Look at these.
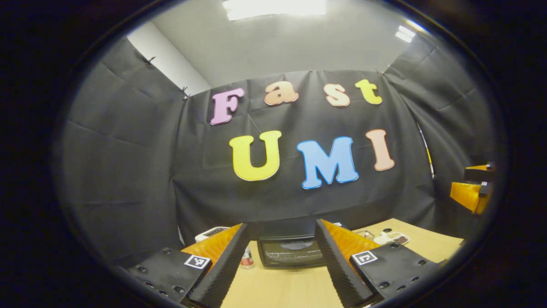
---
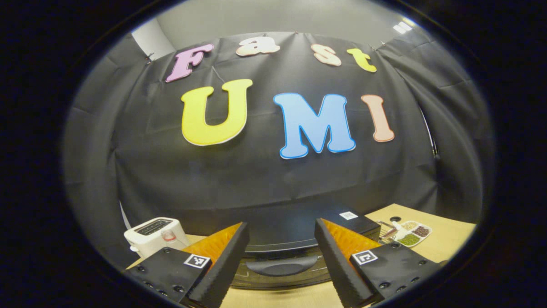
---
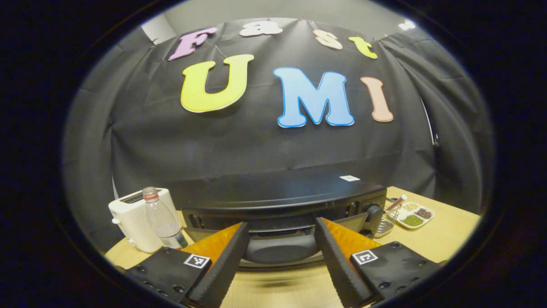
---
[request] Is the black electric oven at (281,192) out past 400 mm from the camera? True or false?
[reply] false
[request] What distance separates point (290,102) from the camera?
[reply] 575 mm
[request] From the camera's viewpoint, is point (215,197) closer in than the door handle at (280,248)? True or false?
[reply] false
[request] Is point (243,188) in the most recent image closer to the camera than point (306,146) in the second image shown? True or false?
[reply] true
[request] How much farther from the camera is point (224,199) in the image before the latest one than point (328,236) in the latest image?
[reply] 461 mm
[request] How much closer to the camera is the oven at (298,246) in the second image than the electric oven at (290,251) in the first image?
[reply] 233 mm
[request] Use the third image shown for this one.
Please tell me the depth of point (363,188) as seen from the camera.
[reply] 216 mm
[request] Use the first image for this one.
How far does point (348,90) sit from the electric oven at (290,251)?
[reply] 1294 mm
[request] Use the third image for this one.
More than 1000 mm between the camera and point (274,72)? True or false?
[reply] false
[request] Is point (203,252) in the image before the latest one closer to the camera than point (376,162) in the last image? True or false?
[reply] true
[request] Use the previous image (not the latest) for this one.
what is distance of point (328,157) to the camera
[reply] 598 mm
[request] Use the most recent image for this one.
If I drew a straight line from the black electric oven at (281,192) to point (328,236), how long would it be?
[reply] 154 mm
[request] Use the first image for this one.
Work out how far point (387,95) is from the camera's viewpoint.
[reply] 921 mm
